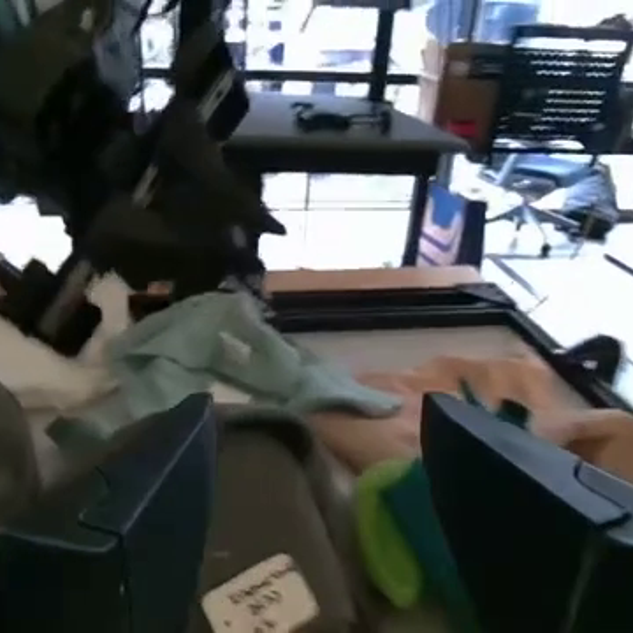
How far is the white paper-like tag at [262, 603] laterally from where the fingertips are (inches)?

0.5 inches left

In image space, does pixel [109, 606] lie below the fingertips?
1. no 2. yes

2

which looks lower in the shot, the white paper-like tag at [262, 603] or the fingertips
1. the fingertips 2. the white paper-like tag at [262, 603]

2

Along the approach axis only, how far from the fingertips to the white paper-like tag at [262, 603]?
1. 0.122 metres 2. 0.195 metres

1

